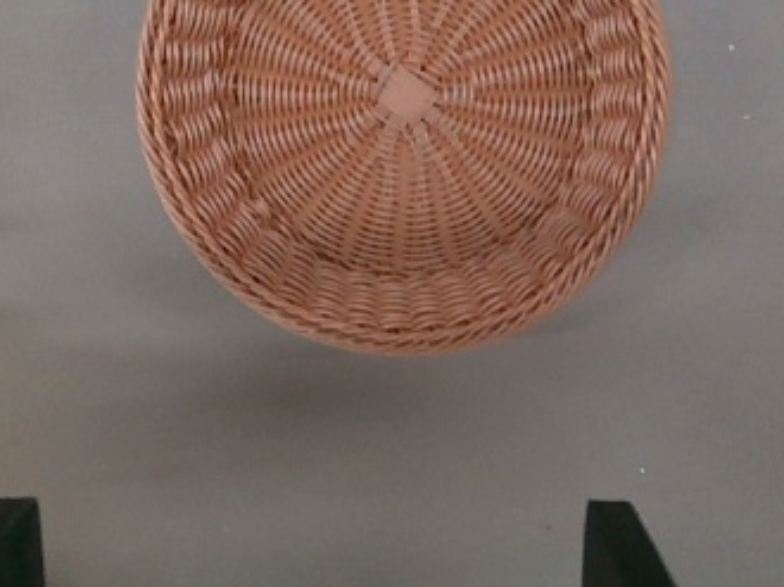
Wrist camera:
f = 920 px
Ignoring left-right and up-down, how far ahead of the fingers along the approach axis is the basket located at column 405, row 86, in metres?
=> 0.400 metres
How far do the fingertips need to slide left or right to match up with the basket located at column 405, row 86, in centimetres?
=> right: 2.4 centimetres
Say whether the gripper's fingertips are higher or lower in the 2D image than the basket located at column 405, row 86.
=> lower
